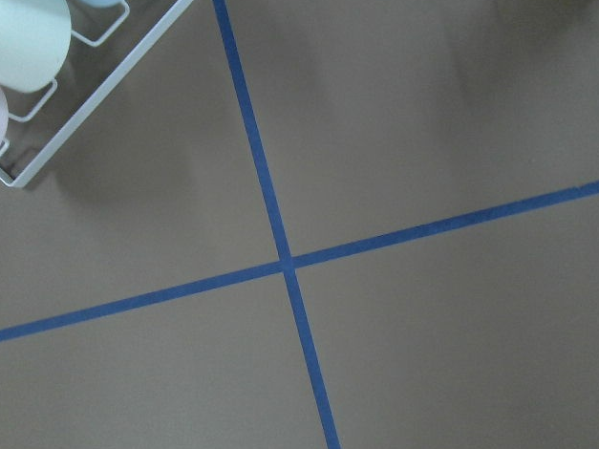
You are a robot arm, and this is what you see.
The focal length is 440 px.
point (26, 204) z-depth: 38 cm
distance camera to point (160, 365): 37 cm
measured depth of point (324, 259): 36 cm
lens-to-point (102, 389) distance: 37 cm
